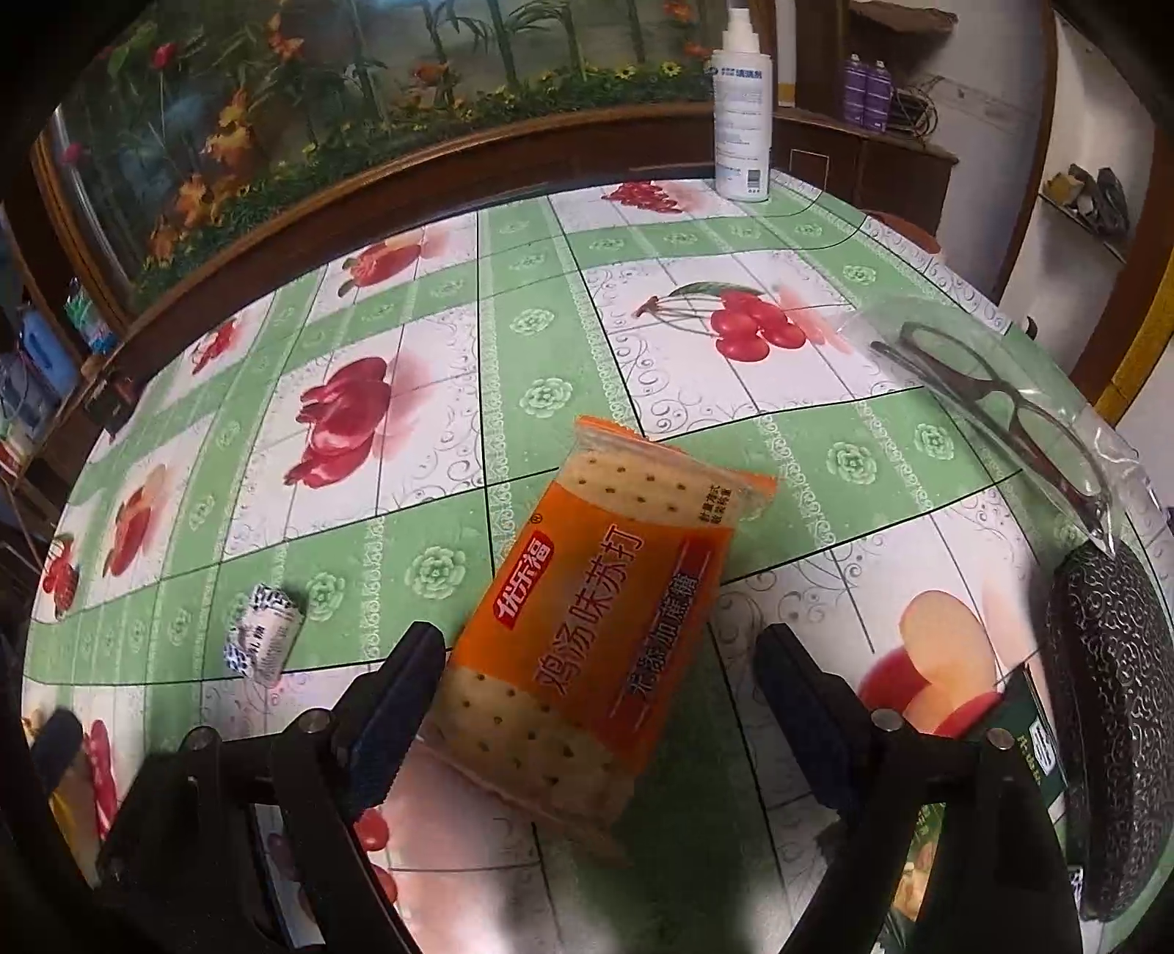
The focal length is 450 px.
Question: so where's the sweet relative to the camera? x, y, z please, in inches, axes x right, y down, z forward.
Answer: (-4.5, 1.8, 4.6)

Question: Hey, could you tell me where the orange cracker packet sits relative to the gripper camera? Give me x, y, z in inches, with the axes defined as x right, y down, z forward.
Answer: (0.0, 1.2, 4.2)

